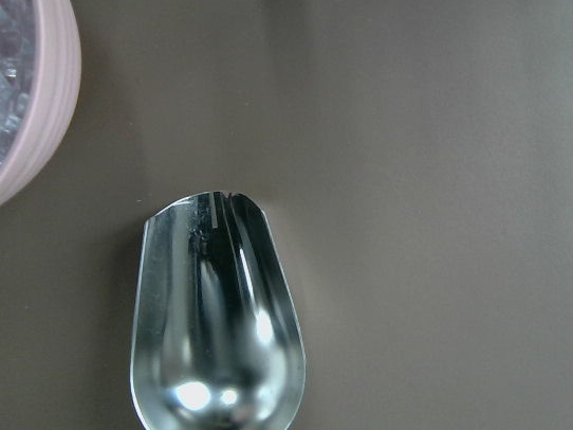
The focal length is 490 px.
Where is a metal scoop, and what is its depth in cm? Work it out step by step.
Pixel: (218, 339)
Edges: (133, 318), (297, 318)
Span in pixels = 297 - 133 = 164 px
Real span: about 9.3 cm
Depth = focal length * real span / span in pixels = 490 * 9.3 / 164 = 27.8 cm
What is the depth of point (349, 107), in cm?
29.4
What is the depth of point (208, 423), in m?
0.279
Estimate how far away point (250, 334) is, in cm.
28.4
